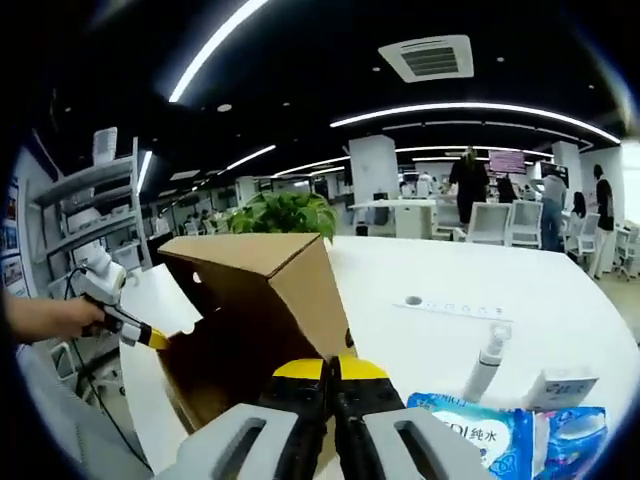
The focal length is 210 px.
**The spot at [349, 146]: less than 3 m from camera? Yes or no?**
no

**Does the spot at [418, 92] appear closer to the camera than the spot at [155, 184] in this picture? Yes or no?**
yes

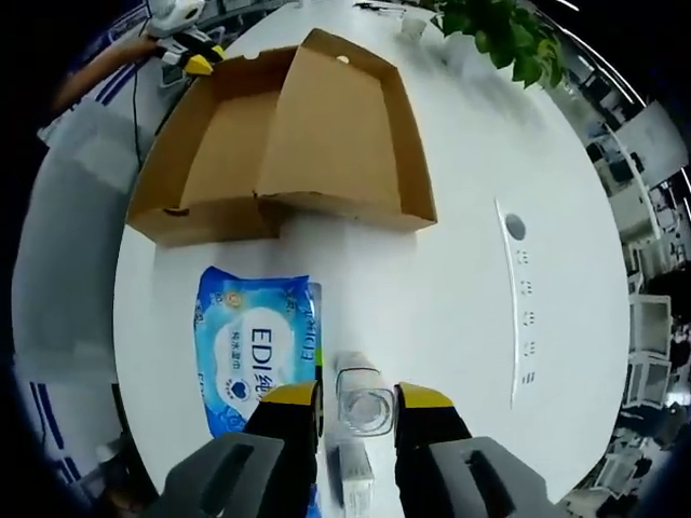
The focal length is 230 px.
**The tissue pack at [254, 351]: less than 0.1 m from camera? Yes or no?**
no

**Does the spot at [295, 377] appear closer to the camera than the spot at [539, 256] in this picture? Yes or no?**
yes

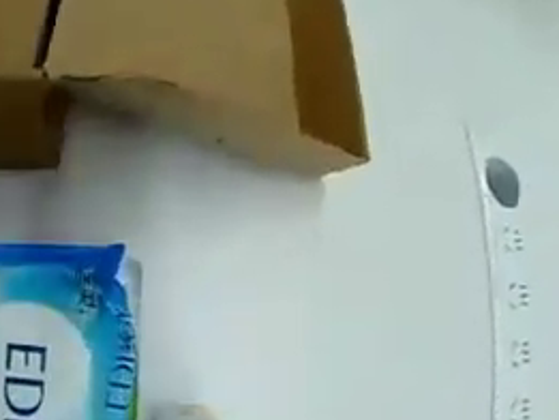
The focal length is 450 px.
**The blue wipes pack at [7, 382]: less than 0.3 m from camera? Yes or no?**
yes

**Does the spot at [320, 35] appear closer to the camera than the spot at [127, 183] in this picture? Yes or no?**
no

